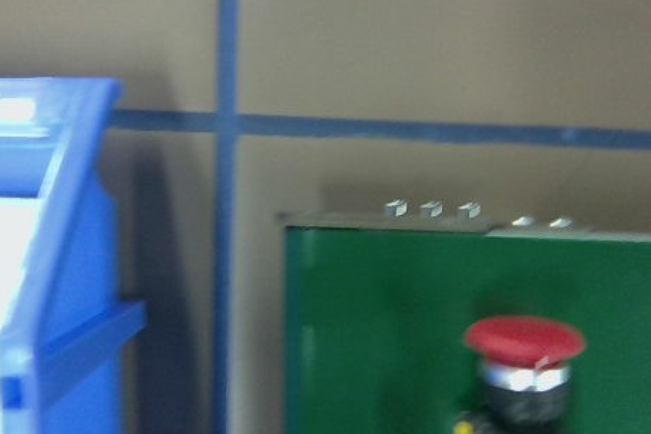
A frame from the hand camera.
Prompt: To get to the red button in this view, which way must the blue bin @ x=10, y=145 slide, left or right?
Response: Right.

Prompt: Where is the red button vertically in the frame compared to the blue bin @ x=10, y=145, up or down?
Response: Down.

